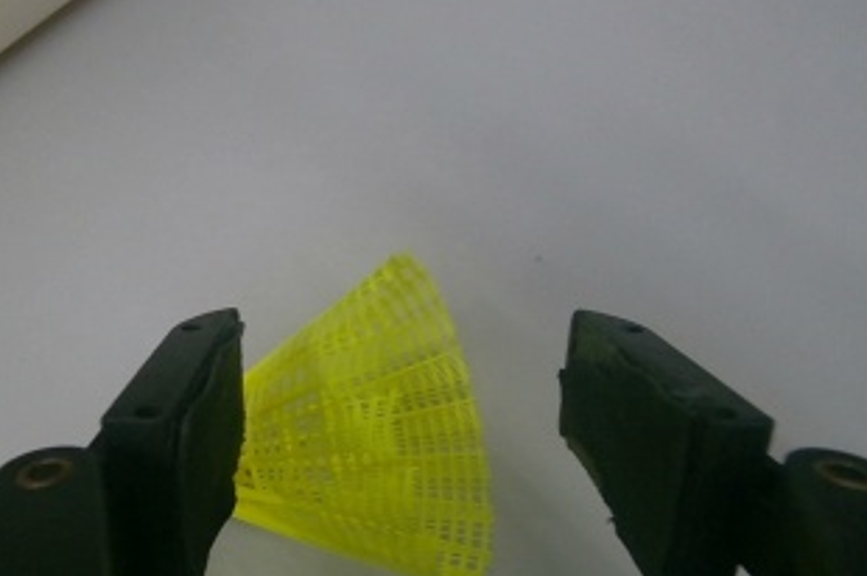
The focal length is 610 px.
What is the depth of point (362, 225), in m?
0.171
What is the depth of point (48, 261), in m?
0.181
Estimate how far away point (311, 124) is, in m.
0.185
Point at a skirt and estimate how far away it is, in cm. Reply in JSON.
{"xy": [376, 426], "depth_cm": 13.3}
